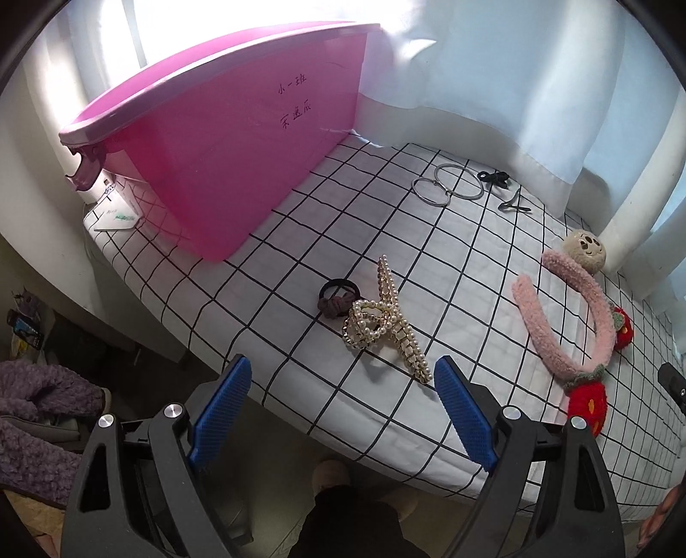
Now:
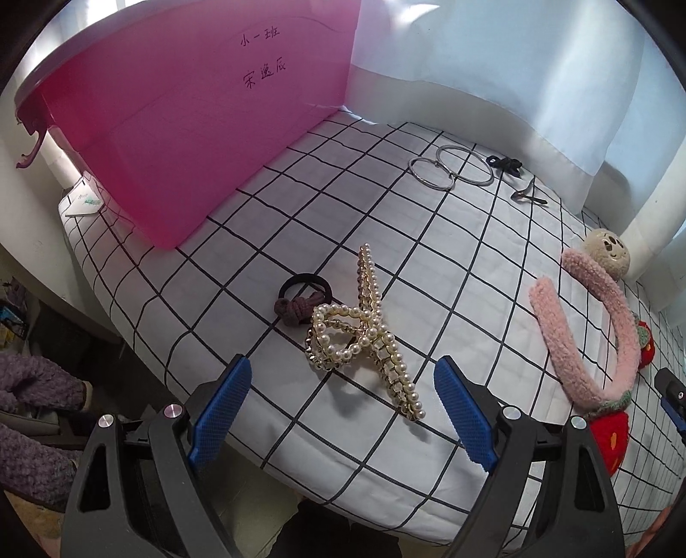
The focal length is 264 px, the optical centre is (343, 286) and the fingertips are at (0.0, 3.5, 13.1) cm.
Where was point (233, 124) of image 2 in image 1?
[272, 158]
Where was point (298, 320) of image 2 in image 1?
[336, 314]
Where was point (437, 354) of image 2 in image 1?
[439, 336]
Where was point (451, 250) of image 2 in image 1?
[447, 256]
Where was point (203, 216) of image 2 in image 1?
[246, 233]
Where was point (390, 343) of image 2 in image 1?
[406, 325]
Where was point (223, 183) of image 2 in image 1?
[262, 206]
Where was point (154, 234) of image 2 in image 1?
[208, 249]
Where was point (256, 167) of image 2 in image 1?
[286, 190]
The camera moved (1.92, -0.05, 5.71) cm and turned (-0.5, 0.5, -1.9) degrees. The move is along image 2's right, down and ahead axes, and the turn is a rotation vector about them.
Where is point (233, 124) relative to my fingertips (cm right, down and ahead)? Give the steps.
Match in image 1: (272, 158)
Lens distortion: too large to triangulate
Estimated depth ≈ 15.9 cm
Right of the camera ≈ -8.3 cm
Down from the camera ≈ -12.2 cm
Offset = (right, down, depth) − fingertips = (-8.3, -12.2, 15.9) − (0.0, 3.5, 13.1) = (-8.3, -15.7, 2.8) cm
Is that point where the fingertips would close? no
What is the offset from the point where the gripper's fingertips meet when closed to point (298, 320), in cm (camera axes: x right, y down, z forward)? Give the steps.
Match in image 1: (336, 314)
Lens distortion: small
With the camera's turn undone = (336, 314) rotated by (0.5, -0.5, 1.9) degrees = (333, 311)
Shift in x = 333 − 298 = 35 px
Pixels from centre = 333 − 343 = -10 px
Depth = (focal length × move right − pixels from centre × move ahead) / shift = (264 × 1.92 − (-10) × 5.71) / 35 = (506.88 − (-57.1)) / 35 = 563.98 / 35 = 16.1 cm
Right of the camera = (x − centre x) × depth / focal length = (298 − 343) × 16.1 / 264 = -2.7 cm
Down from the camera = (y − centre y) × depth / focal length = (320 − 286) × 16.1 / 264 = 2.1 cm
Offset = (right, down, depth) − fingertips = (-2.7, 2.1, 16.1) − (0.0, 3.5, 13.1) = (-2.7, -1.4, 3.0) cm
Is that point where the fingertips would close? no
